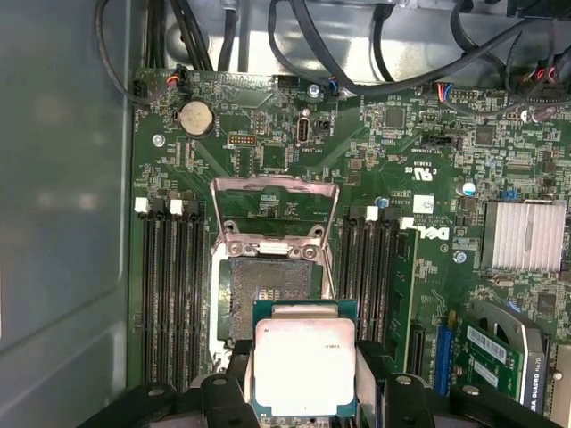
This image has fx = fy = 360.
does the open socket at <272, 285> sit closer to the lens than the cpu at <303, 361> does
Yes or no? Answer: no
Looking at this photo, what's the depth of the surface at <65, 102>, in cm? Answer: approximately 15.1 centimetres
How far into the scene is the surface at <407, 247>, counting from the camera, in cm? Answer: approximately 20.2 centimetres
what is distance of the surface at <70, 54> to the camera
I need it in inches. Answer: approximately 6.0 inches
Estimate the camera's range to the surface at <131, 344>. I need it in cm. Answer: approximately 22.9 centimetres
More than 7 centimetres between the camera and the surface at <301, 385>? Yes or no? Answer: yes
